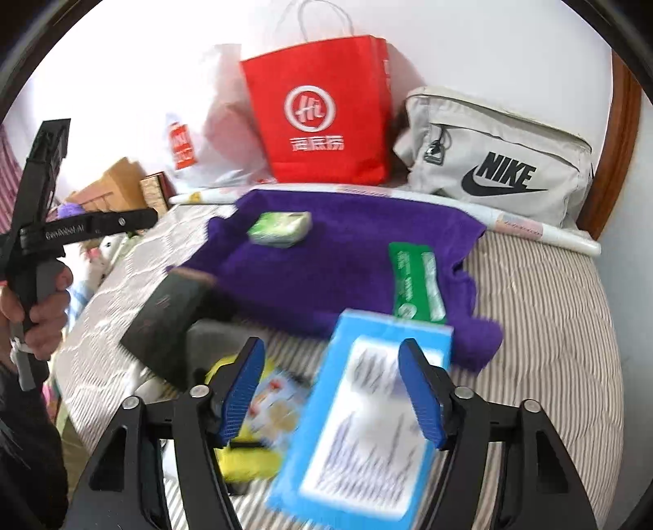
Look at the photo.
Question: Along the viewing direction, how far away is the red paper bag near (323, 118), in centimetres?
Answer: I'd say 34.6 cm.

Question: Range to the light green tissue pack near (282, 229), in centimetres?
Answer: Somewhere near 32.5 cm.

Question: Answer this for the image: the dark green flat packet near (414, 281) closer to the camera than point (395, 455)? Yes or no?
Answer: No.

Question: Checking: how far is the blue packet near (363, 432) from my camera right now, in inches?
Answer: Looks like 5.2 in.

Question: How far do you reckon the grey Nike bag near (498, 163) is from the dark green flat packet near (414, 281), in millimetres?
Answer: Just about 219 mm.

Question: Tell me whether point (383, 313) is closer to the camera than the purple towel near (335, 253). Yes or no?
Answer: Yes.

